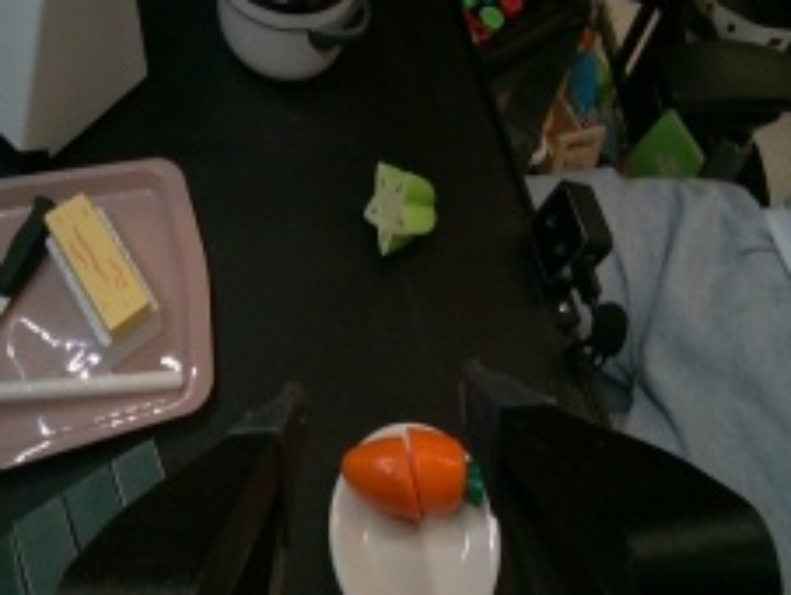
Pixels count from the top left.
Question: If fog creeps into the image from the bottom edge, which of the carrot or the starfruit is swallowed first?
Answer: the carrot

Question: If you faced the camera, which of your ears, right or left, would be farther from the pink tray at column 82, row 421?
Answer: left

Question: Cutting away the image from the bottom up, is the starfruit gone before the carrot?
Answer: no

